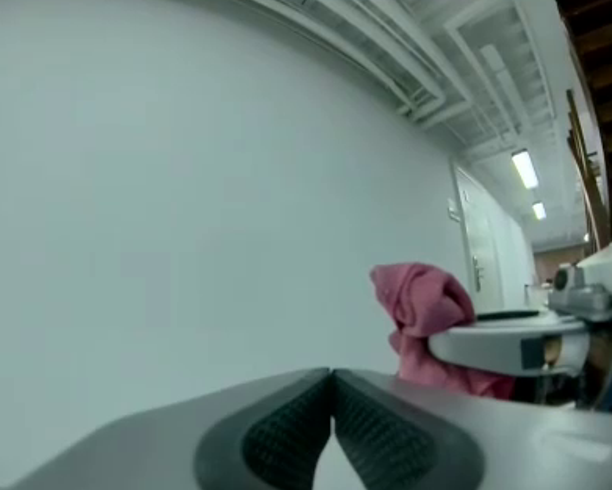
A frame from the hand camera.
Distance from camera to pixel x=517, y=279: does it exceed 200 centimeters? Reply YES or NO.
YES
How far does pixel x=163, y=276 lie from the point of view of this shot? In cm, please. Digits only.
65.1
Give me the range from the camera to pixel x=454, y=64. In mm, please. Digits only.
1472
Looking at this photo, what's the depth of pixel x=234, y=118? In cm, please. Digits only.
88.9
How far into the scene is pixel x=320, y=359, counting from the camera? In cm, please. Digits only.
86.0
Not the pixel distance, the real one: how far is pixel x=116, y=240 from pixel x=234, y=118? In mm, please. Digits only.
636
